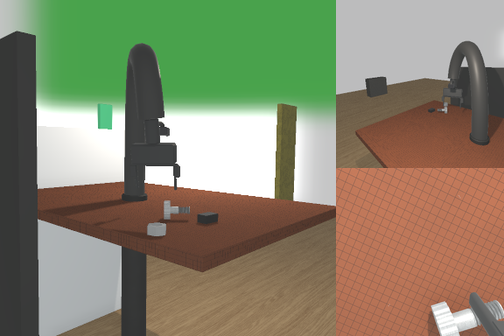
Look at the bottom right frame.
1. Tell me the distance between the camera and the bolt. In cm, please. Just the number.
19.9
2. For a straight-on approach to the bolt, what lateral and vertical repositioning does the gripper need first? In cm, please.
6.3 to the right; 4.3 down
